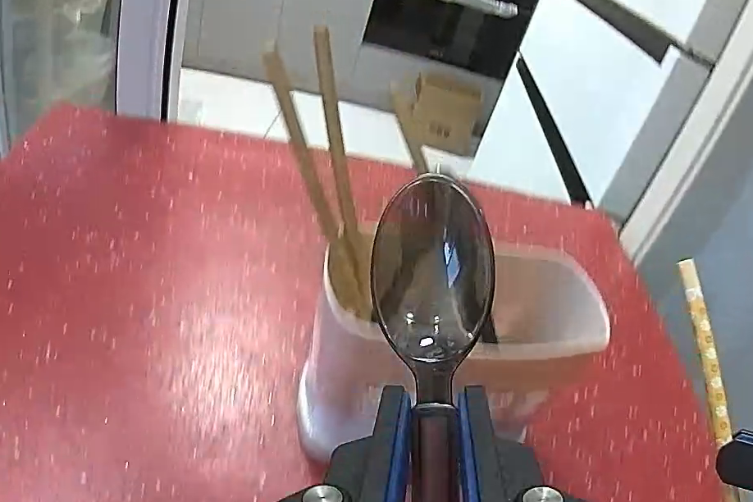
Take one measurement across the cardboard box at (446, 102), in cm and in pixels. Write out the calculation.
Physical size ≈ 27.4 cm
Edge pixels: (437, 148), (452, 78)
Size in pixels = √((452 - 437)² + (148 - 78)²) = 72 px
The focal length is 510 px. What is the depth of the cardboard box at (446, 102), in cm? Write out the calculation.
Depth = focal length × physical size / size in pixels = 510 × 27.4 / 72 = 194.1 cm
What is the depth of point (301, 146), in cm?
22.1
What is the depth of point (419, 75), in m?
1.90
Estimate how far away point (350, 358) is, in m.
0.23
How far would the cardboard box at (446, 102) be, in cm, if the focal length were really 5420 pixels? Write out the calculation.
Depth = focal length × physical size / size in pixels = 5420 × 27.4 / 72 = 2062.6 cm
